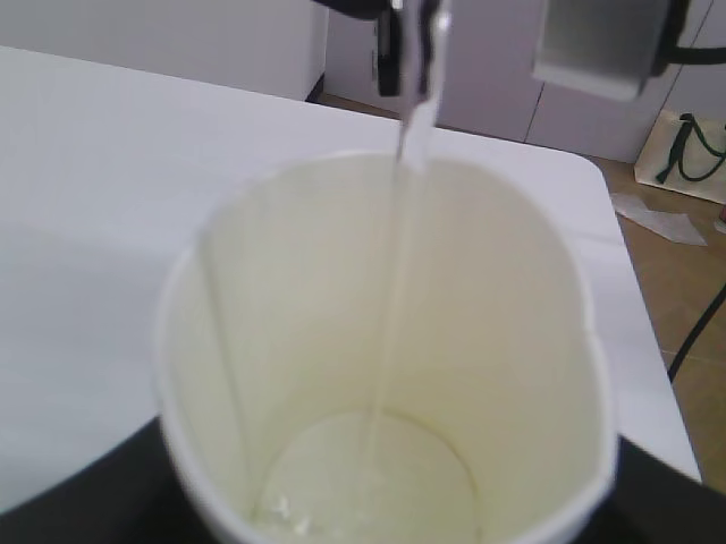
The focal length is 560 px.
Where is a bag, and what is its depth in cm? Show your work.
Location: (682, 159)
Endpoints: (678, 191), (696, 120)
Span in pixels = √((696 − 678)² + (191 − 120)²) = 73 px
Physical span ≈ 25.2 cm
Depth = focal length × physical span / span in pixels = 560 × 25.2 / 73 = 193.3 cm
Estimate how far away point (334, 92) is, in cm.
214.7
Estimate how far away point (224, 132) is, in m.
0.45
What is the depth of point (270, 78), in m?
1.49
